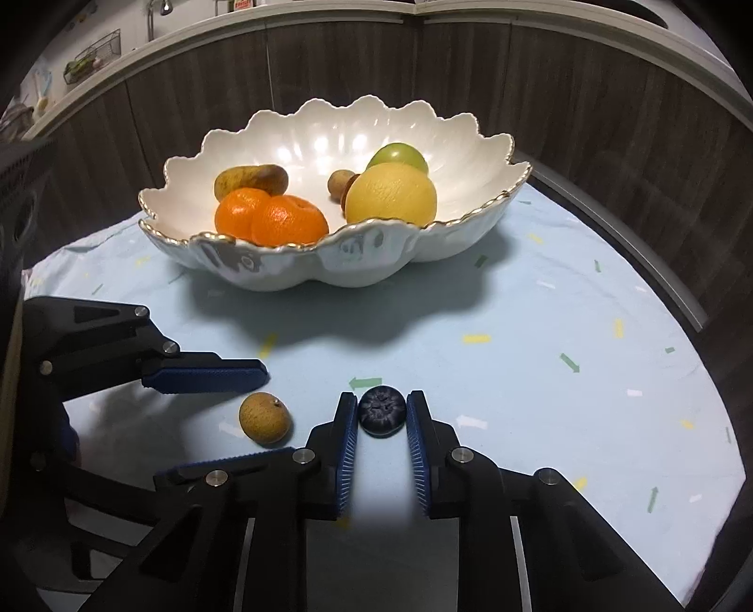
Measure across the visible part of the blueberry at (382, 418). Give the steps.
True span ≈ 2.3 cm
Edge pixels: (382, 385), (382, 438)
Apparent span = 438 − 385 = 53 px
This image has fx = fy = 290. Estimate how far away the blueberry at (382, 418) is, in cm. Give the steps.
Distance from the camera = focal length × true span ÷ apparent span = 290 × 2.3 ÷ 53 = 12.6 cm
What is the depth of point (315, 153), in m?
0.269
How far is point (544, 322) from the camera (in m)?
0.156
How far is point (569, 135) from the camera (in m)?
0.368
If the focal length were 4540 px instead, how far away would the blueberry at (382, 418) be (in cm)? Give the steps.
Distance from the camera = focal length × true span ÷ apparent span = 4540 × 2.3 ÷ 53 = 197.0 cm
